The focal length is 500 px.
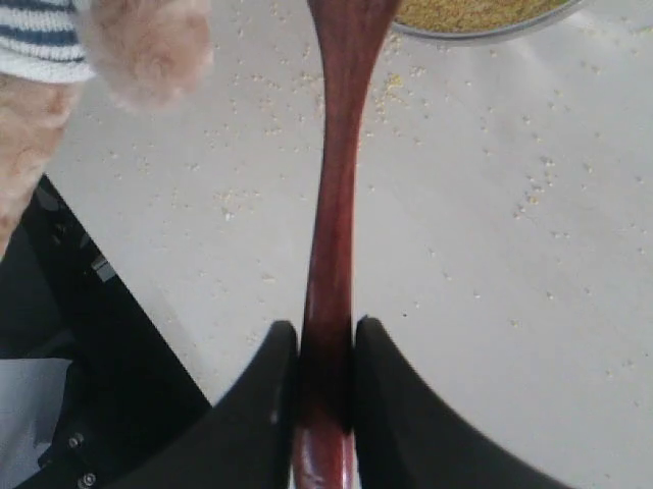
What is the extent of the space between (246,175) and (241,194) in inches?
0.46

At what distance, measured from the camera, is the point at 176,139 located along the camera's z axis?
0.315 meters

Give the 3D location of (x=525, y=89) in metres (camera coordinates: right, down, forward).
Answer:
(0.092, -0.061, 0.230)

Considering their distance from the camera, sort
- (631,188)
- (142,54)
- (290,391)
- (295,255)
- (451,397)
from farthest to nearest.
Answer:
(295,255) → (451,397) → (631,188) → (142,54) → (290,391)

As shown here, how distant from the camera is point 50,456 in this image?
1.137 ft

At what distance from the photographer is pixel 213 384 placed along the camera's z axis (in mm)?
330

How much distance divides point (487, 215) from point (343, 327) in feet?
0.527

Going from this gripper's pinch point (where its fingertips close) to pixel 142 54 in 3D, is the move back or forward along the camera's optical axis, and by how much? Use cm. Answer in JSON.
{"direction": "forward", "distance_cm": 4.6}

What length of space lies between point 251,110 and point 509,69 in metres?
0.139

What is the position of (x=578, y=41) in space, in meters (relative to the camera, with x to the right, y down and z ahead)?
(0.110, -0.079, 0.219)

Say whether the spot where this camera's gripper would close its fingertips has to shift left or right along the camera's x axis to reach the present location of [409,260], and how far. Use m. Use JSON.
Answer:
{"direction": "right", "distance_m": 0.046}

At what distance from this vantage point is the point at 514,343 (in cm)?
24.9

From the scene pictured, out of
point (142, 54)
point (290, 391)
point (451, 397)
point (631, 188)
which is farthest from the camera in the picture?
point (451, 397)

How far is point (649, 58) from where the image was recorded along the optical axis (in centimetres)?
21.0

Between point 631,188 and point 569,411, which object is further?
point 569,411

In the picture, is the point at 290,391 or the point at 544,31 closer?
the point at 290,391

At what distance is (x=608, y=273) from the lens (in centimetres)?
22.7

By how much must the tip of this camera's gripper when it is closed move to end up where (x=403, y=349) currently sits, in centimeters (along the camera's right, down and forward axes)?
(4.4, 3.7, 15.3)

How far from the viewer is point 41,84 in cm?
21.7

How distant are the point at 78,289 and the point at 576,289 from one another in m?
0.427

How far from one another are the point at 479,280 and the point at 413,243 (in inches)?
1.45

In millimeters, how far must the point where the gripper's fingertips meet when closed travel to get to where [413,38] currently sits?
128

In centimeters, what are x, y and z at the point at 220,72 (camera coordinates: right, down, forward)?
(-6.0, -8.8, 29.4)

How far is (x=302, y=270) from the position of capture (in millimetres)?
291

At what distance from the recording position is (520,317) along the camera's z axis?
0.246 meters

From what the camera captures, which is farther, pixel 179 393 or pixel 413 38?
pixel 179 393

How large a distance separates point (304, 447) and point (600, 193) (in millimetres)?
186
